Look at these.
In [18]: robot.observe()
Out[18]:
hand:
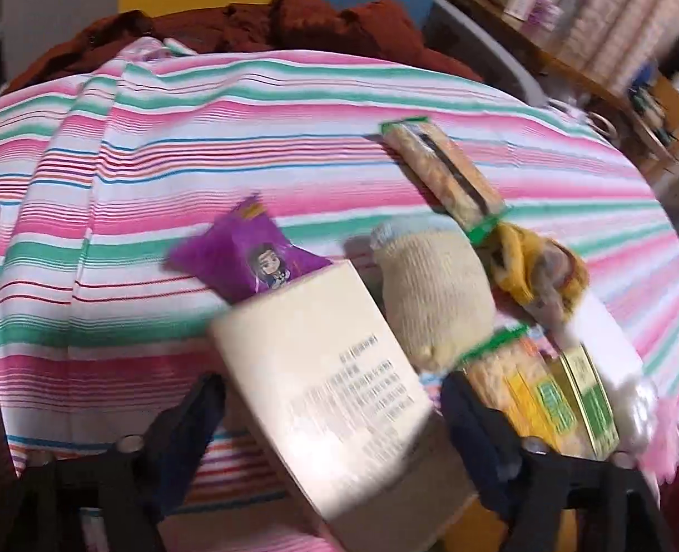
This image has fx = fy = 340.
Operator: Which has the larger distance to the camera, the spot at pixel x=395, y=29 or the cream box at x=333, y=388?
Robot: The spot at pixel x=395, y=29
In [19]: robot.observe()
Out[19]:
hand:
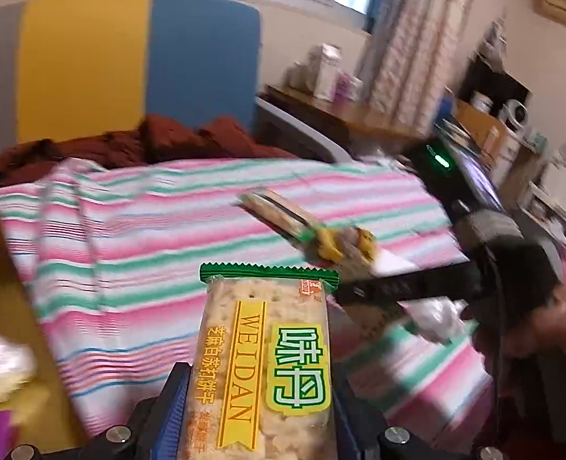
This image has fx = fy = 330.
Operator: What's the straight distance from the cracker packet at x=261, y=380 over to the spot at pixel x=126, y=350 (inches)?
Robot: 6.2 inches
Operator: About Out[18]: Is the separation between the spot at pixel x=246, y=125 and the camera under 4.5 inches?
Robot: No
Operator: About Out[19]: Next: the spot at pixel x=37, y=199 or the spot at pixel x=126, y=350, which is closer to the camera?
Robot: The spot at pixel x=126, y=350
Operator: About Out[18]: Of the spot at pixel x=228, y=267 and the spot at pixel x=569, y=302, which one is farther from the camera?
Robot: The spot at pixel x=569, y=302
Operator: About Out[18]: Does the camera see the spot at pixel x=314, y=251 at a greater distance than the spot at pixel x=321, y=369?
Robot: Yes
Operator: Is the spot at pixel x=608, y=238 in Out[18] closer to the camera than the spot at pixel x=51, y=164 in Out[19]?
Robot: Yes
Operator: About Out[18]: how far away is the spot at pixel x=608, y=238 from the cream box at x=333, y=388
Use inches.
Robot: 13.3 inches
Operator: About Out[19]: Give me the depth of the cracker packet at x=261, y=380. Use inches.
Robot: 4.0 inches
